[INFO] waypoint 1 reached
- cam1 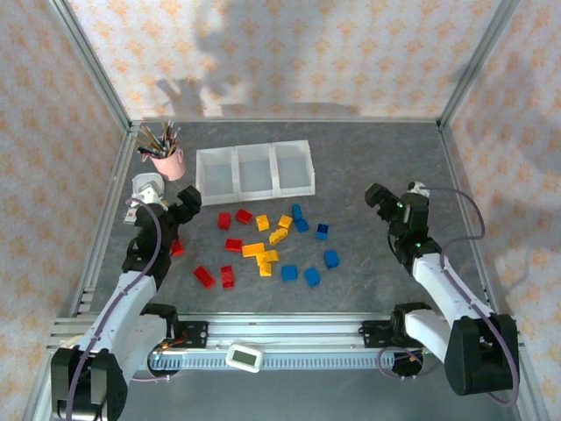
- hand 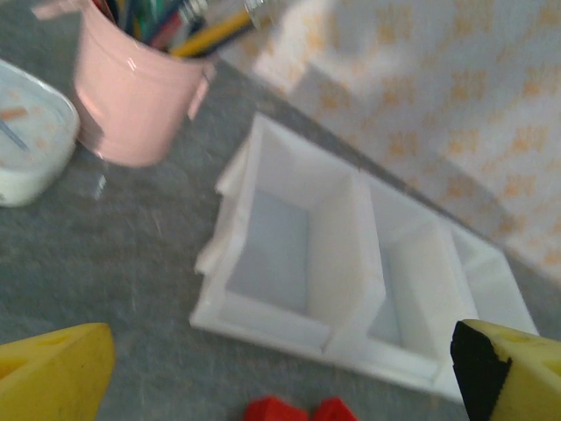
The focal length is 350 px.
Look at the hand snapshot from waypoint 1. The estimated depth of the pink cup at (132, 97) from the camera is 248 millimeters.
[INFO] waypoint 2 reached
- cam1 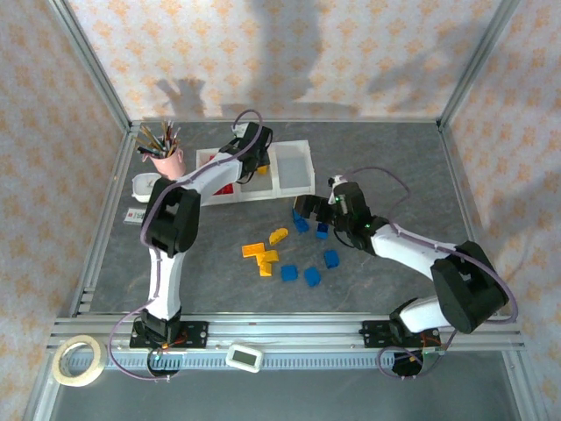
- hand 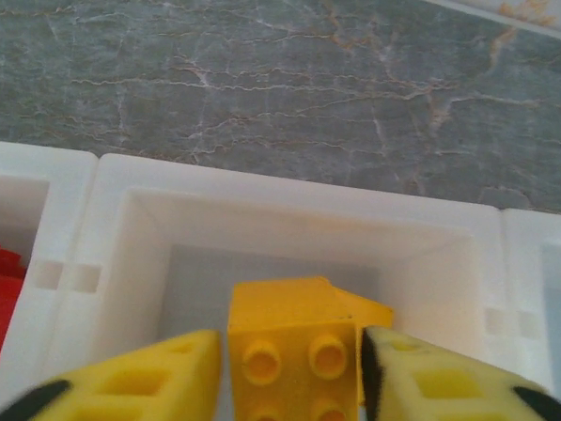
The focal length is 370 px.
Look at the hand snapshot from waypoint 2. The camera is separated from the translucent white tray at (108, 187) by 101 millimeters.
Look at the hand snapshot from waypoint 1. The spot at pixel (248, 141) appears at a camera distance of 290 millimeters.
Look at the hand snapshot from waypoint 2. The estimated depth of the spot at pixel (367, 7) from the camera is 233 millimeters.
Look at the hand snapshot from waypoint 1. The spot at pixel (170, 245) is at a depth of 281 millimeters.
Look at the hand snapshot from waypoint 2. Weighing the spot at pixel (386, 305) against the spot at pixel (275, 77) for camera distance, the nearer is the spot at pixel (386, 305).
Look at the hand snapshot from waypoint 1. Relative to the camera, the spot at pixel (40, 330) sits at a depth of 204 millimeters.
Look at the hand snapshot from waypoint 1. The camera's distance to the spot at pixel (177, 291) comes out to 263 millimeters.
